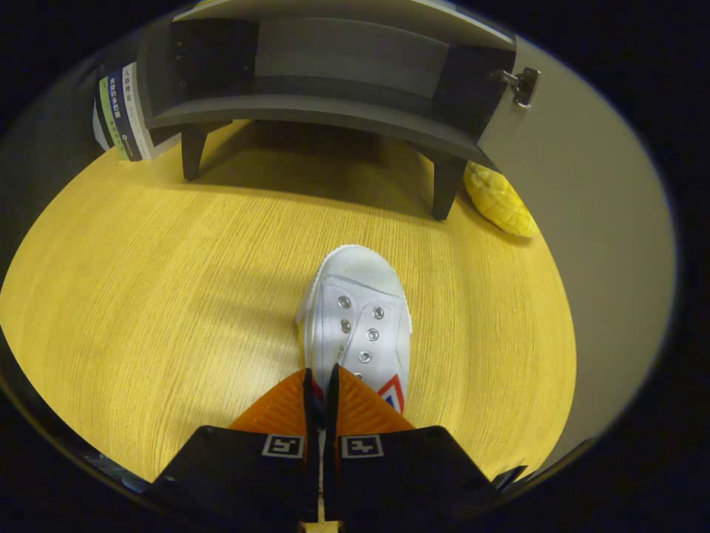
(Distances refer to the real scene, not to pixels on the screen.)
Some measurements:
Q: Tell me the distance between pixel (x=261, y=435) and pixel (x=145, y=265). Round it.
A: roughly 22 centimetres
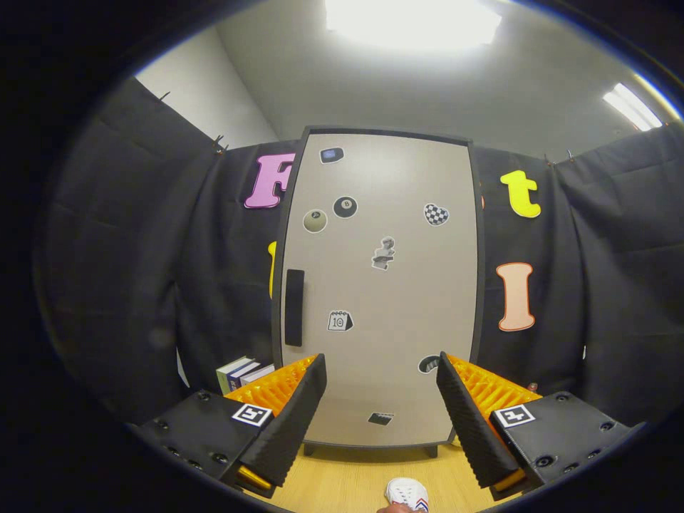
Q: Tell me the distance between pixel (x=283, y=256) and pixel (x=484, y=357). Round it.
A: roughly 84 centimetres
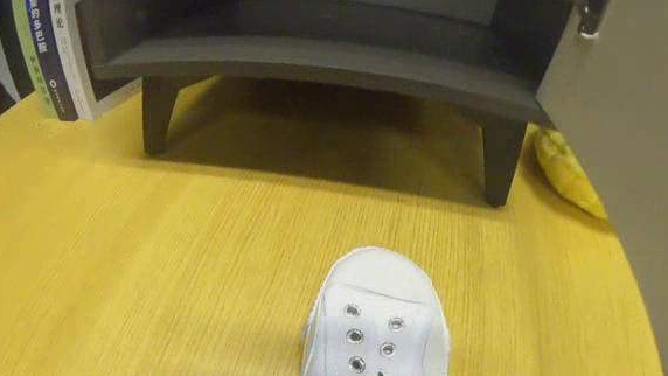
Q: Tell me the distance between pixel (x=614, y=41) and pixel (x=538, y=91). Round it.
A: roughly 9 centimetres
